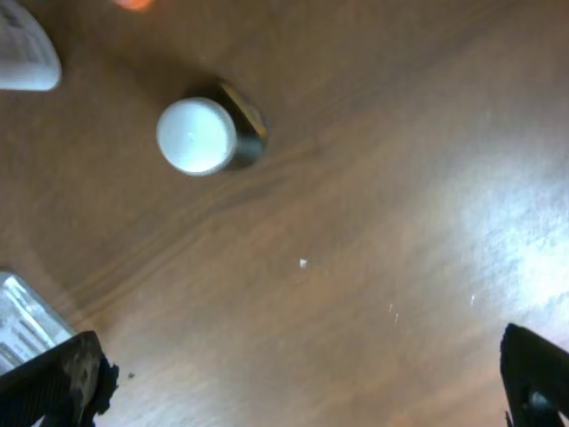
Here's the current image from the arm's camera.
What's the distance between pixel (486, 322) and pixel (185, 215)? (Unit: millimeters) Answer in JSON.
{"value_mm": 246}

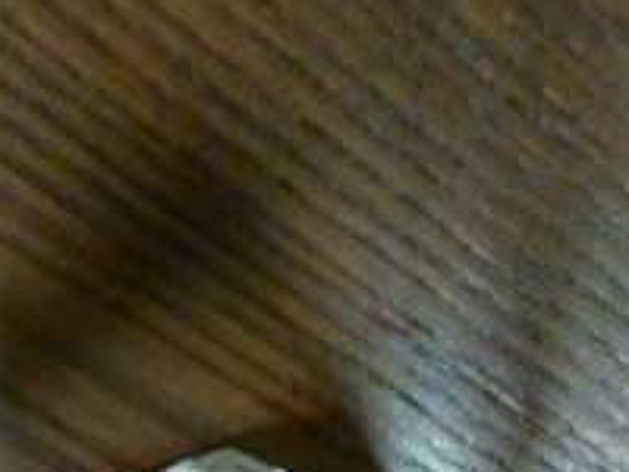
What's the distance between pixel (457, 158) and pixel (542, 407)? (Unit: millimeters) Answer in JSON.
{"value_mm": 28}

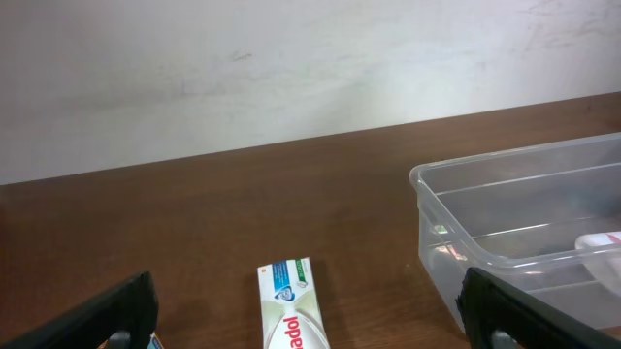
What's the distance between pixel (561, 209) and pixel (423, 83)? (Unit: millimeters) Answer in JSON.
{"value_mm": 344}

